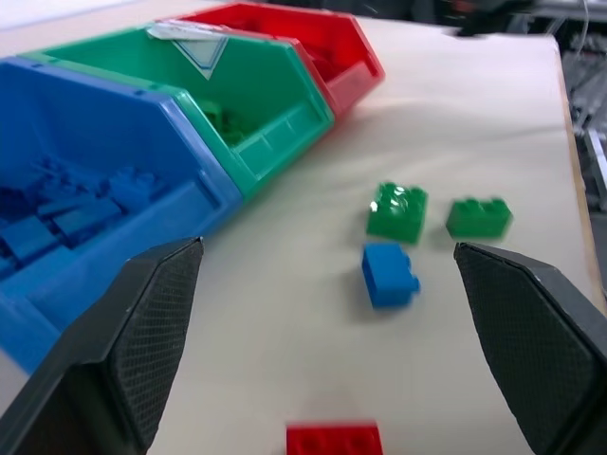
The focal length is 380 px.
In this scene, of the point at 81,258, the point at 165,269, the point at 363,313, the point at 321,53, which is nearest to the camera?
the point at 165,269

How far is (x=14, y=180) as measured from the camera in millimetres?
234

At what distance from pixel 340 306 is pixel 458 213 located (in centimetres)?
9.7

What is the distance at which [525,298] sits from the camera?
0.236ft

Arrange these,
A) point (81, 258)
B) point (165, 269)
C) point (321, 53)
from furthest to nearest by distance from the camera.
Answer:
point (321, 53), point (81, 258), point (165, 269)

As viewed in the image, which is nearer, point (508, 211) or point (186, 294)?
point (186, 294)

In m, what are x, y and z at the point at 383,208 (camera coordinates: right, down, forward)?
(0.048, -0.012, 0.225)

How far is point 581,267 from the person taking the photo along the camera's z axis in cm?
21.5

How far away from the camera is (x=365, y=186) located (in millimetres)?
276

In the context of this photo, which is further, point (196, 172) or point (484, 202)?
point (484, 202)

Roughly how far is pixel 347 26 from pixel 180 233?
0.293 metres

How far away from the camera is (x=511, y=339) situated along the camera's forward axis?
2.98 inches

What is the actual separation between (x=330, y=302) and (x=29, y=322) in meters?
0.127

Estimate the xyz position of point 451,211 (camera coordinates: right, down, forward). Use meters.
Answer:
(0.094, -0.011, 0.237)

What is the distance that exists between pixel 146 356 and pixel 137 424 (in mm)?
11

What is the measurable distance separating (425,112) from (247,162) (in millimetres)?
240

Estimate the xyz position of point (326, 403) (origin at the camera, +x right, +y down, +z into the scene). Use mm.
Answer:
(9, 71, 151)

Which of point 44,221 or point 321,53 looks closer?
point 44,221

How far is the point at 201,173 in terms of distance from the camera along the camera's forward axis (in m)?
0.190

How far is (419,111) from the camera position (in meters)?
0.380

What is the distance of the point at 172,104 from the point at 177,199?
49 millimetres

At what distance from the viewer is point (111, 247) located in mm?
152

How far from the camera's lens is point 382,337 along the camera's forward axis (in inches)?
6.96
